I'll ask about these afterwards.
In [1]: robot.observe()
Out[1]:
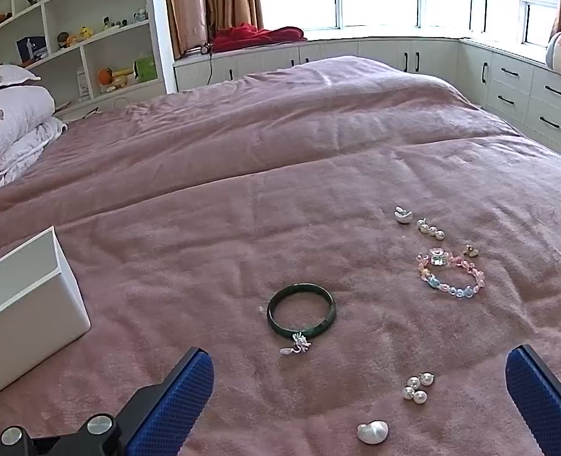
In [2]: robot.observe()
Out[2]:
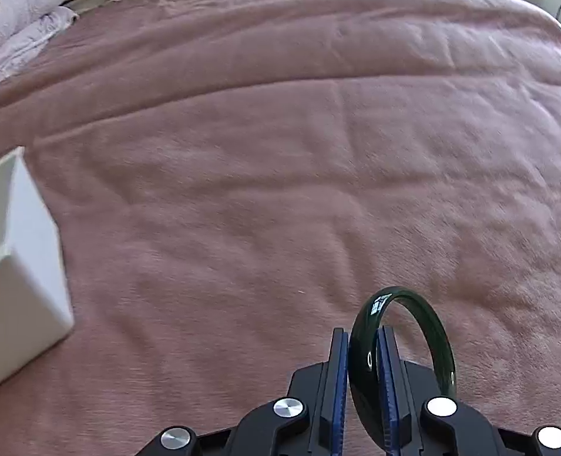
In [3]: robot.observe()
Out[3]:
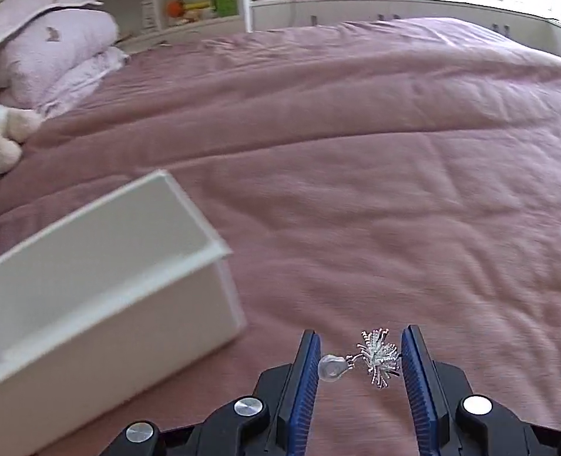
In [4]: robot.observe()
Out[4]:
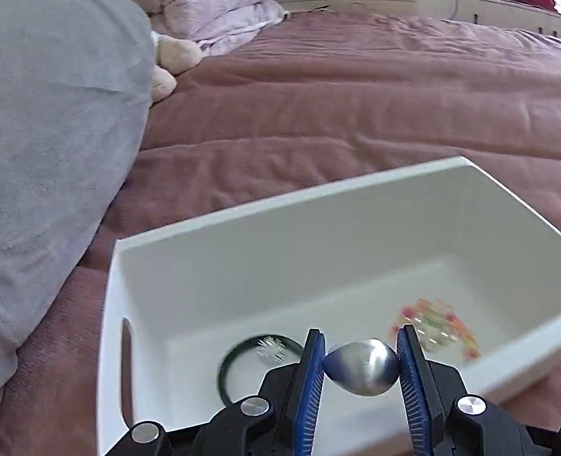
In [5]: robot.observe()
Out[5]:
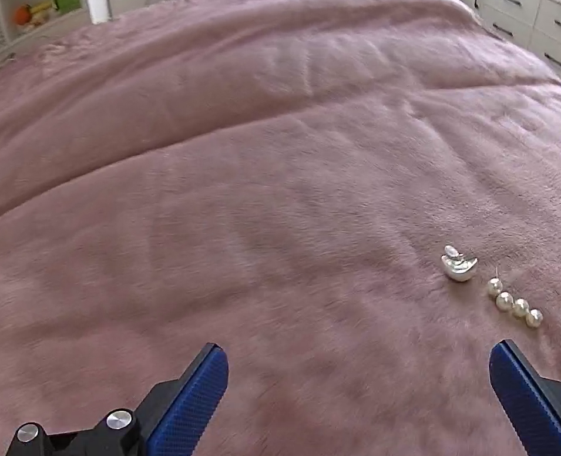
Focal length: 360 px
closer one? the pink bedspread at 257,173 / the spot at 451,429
spot at 451,429
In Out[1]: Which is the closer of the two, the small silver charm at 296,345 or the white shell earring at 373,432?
white shell earring
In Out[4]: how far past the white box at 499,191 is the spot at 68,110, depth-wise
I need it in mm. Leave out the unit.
38
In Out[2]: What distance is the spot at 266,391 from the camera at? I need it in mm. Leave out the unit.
190
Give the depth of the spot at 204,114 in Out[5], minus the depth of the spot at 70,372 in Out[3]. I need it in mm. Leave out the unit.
168
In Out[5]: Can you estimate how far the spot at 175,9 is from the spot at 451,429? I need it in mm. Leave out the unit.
1078
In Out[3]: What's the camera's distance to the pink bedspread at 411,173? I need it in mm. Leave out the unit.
425
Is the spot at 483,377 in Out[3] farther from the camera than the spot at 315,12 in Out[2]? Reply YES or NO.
NO
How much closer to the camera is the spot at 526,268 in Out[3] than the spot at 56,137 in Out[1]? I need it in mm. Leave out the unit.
1046
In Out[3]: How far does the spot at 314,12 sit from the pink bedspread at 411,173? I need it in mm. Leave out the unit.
1593
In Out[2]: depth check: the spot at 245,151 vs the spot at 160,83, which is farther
spot at 160,83
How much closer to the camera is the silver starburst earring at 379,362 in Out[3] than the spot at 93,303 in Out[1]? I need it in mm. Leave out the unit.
361
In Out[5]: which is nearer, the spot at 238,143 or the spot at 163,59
spot at 238,143
